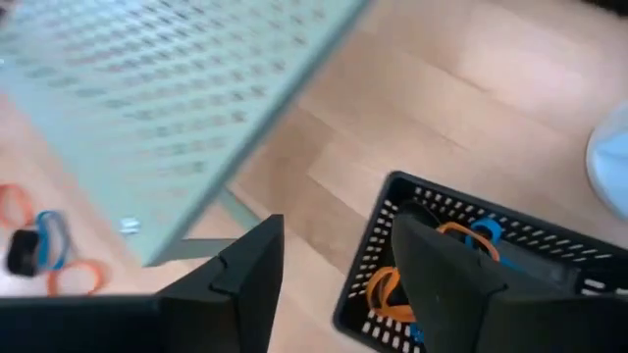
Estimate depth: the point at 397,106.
Approximately 27.6 cm

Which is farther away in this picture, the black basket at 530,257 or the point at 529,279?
The black basket at 530,257

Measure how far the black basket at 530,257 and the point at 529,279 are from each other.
Approximately 20.2 cm

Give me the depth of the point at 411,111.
Approximately 27.2 cm

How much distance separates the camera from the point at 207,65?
Approximately 16.9 cm

